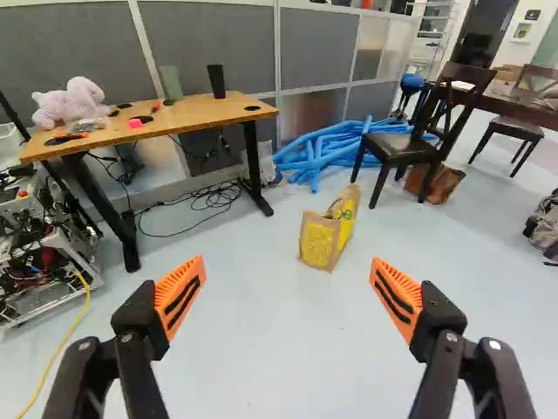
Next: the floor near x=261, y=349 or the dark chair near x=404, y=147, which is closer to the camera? the floor
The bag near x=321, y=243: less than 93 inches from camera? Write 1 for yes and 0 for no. 1
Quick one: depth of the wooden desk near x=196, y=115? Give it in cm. around 102.6 centimeters
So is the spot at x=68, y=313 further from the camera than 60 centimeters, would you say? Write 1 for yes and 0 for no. 1
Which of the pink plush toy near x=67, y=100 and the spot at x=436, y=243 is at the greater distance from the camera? the spot at x=436, y=243
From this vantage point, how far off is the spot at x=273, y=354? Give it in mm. around 876 millimeters
